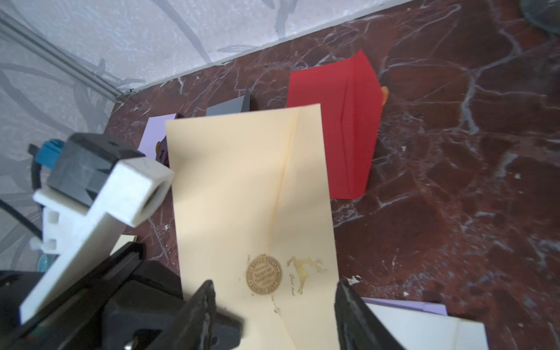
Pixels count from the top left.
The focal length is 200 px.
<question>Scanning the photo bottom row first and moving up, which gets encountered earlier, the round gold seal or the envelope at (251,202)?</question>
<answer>the round gold seal</answer>
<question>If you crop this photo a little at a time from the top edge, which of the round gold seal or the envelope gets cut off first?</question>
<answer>the envelope</answer>
